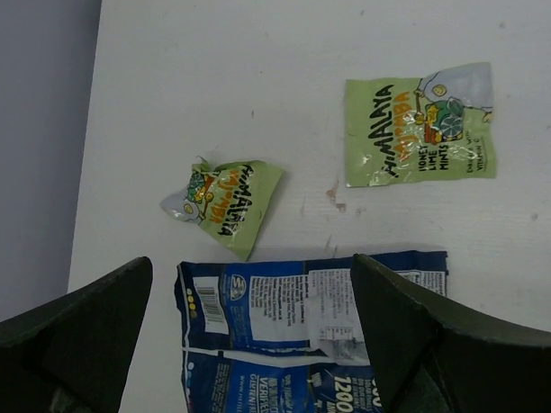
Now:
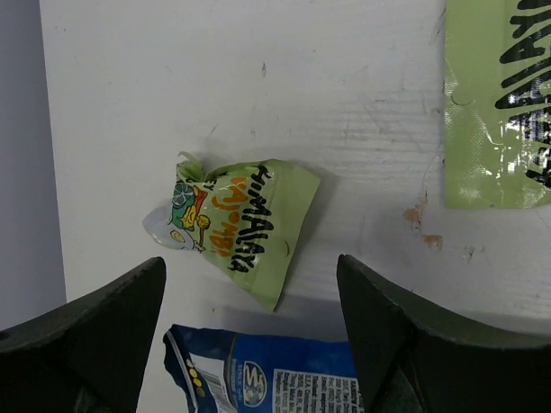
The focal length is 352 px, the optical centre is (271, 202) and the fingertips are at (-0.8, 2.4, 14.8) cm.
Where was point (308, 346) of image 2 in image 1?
[272, 264]
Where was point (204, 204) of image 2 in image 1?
[211, 185]
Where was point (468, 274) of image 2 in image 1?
[358, 224]
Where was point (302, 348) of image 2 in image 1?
[267, 266]
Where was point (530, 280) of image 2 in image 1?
[386, 223]
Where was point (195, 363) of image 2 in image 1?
[197, 284]
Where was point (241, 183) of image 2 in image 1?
[236, 174]
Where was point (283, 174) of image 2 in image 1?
[261, 170]
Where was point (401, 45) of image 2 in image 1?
[326, 107]
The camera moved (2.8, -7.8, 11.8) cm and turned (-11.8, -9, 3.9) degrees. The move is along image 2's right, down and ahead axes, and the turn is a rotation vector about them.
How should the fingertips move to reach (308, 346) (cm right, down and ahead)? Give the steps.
In image 1: (272, 264)
Lens distortion: small
With the camera's turn undone = (272, 264) rotated by (11.8, 9, -3.9) degrees = (329, 189)
Parallax in y = 189 − 346 = -157 px
Pixels from centre = 189 − 202 = -13 px
Depth = (focal length × move down − pixels from centre × move ahead) / parallax = (352 × (-7.8) − (-13) × 11.8) / (-157) = (-2745.6 − (-153.4)) / (-157) = -2592.2 / (-157) = 16.5 cm
Right of the camera = (x − centre x) × depth / focal length = (308 − 271) × 16.5 / 352 = 1.7 cm
Down from the camera = (y − centre y) × depth / focal length = (346 − 202) × 16.5 / 352 = 6.8 cm
From the fingertips = (right, down, depth) − fingertips = (1.7, 6.8, 16.5) − (-0.8, 2.4, 14.8) = (2.5, 4.4, 1.7) cm
Is that point where the fingertips would close? no
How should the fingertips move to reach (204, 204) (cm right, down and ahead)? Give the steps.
In image 1: (211, 185)
Lens distortion: small
With the camera's turn undone = (211, 185) rotated by (11.8, 9, -3.9) degrees = (263, 114)
Parallax in y = 114 − 204 = -90 px
Pixels from centre = 114 − 202 = -88 px
Depth = (focal length × move down − pixels from centre × move ahead) / parallax = (352 × (-7.8) − (-88) × 11.8) / (-90) = (-2745.6 − (-1038.4)) / (-90) = -1707.2 / (-90) = 19.0 cm
Right of the camera = (x − centre x) × depth / focal length = (204 − 271) × 19.0 / 352 = -3.6 cm
Down from the camera = (y − centre y) × depth / focal length = (204 − 202) × 19.0 / 352 = 0.1 cm
From the fingertips = (right, down, depth) − fingertips = (-3.6, 0.1, 19.0) − (-0.8, 2.4, 14.8) = (-2.8, -2.3, 4.2) cm
Is that point where the fingertips would close? no
